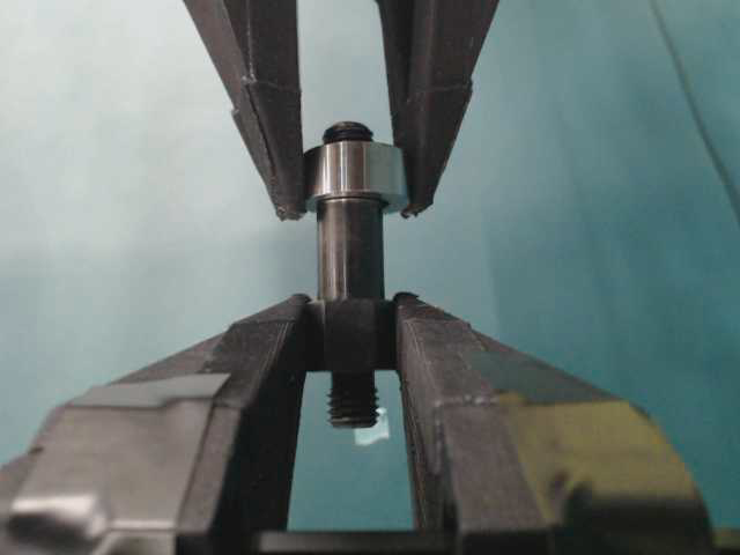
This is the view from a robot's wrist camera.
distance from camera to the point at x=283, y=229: 280 mm
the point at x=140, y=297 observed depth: 272 mm
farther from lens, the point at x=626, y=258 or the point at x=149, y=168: the point at x=149, y=168
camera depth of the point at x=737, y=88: 291 mm
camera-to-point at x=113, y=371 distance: 259 mm
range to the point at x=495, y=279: 260 mm
